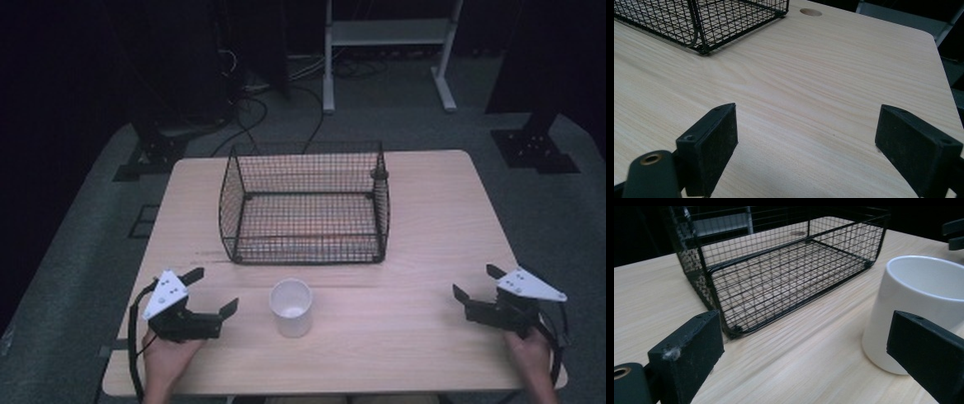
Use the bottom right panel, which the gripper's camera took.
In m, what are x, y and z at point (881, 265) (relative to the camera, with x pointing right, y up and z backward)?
(0.199, 0.083, -0.377)

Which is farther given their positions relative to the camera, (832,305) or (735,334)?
(832,305)

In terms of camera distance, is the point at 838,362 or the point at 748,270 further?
the point at 748,270

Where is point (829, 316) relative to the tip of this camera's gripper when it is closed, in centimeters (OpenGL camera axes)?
(4.8, -1.0, -14.1)

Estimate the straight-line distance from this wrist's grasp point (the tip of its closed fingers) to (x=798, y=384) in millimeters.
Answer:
96

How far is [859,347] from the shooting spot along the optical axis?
0.690ft

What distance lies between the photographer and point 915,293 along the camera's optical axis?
5.00 inches

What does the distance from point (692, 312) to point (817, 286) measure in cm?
20.2

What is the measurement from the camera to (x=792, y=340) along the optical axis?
21.9 centimetres

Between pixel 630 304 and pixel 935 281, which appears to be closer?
pixel 935 281

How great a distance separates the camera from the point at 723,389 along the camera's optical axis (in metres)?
0.172

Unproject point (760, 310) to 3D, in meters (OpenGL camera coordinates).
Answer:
(-0.040, -0.008, -0.261)

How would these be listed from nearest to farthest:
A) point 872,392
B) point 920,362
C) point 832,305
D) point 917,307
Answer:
point 920,362, point 917,307, point 872,392, point 832,305

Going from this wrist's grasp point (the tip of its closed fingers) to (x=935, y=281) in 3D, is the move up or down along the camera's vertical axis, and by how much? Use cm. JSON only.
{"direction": "up", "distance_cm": 2.9}

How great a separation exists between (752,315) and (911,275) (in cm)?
19.4

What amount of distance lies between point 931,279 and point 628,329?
362 millimetres

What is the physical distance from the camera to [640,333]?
9.01 inches

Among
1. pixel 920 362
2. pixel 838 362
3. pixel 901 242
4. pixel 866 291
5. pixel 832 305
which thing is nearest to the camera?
pixel 920 362

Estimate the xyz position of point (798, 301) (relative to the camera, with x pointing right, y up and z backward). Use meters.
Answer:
(0.016, 0.005, -0.276)

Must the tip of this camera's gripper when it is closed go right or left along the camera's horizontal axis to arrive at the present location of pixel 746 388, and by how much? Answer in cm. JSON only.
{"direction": "left", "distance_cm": 5.1}

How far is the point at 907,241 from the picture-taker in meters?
0.492

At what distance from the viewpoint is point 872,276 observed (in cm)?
34.0

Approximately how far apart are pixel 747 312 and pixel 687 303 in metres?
0.103

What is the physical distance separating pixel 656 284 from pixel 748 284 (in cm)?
17.3

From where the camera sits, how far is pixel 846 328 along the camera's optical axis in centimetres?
23.5

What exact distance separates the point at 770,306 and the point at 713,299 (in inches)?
4.15

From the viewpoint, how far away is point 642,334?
0.748 feet
